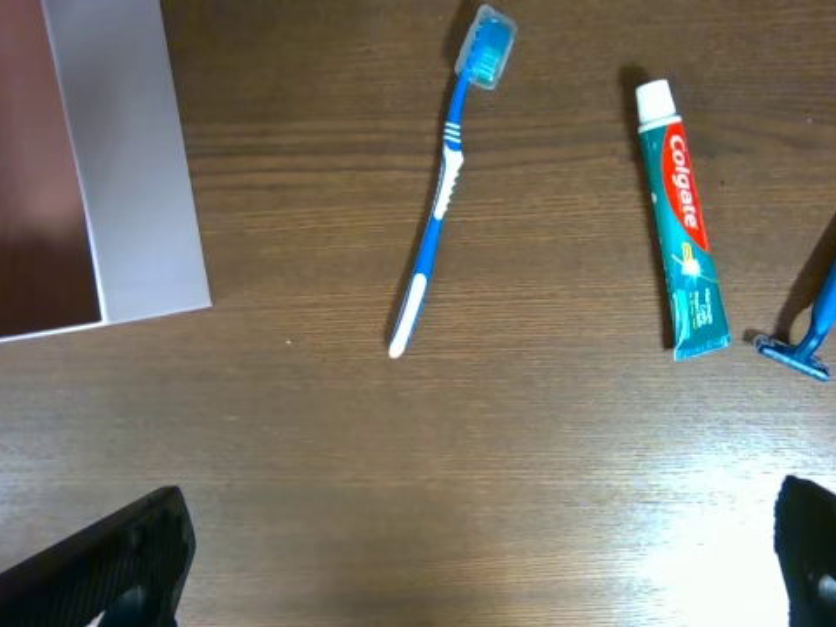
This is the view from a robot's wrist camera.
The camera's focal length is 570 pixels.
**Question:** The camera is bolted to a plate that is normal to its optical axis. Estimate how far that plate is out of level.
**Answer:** Roughly 9 degrees

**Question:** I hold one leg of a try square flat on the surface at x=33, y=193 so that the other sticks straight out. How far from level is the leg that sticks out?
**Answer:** Roughly 90 degrees

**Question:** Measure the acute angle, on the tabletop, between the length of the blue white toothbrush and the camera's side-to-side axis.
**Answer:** Roughly 71 degrees

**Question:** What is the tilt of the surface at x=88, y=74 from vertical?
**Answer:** Roughly 0 degrees

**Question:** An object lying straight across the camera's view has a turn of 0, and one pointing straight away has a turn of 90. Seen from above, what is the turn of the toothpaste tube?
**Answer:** Roughly 78 degrees

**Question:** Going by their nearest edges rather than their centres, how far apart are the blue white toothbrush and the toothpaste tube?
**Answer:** Roughly 2.7 inches

